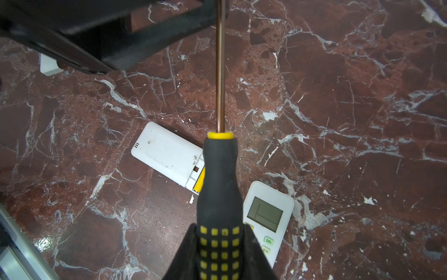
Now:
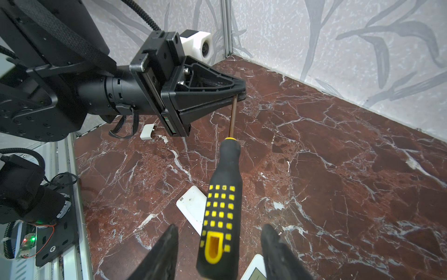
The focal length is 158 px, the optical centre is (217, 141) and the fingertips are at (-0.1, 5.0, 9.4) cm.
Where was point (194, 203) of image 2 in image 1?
[157, 145]
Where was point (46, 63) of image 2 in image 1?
out of view
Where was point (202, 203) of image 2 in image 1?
[170, 142]
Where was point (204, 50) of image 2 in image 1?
out of view
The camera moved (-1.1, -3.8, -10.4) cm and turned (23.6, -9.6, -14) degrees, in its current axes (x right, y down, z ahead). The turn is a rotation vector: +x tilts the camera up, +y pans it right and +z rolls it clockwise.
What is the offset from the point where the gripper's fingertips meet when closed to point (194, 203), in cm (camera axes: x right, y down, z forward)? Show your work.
Same point in image 1: (157, 145)
Lens distortion: small
Without the rotation = (157, 145) rotated by (-23.6, 9.6, 14) degrees = (175, 200)
Parallax in x = 175 - 194 = -19 px
Pixels from centre = 175 - 217 = -42 px
Depth = (focal length · move right - pixels from centre · move ahead) / parallax = (158 · (-1.1) - (-42) · (-10.4)) / (-19) = (-173.8 - 436.8) / (-19) = -610.6 / (-19) = 32.1 cm
Right of the camera ≈ -4.6 cm
Down from the camera ≈ 11.9 cm
Offset = (right, down, depth) - fingertips = (-4.6, 11.9, 32.1) - (-0.1, 5.0, 9.4) = (-4.5, 6.9, 22.7) cm
Between the fingers? no
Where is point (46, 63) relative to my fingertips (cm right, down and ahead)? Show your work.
Same point in image 1: out of view, so can't triangulate
Depth by eye ≈ 14.9 cm
Right of the camera ≈ -16.2 cm
Down from the camera ≈ -6.9 cm
Offset = (right, down, depth) - fingertips = (-16.2, -6.9, 14.9) - (-0.1, 5.0, 9.4) = (-16.1, -11.9, 5.5) cm
Between the fingers? no
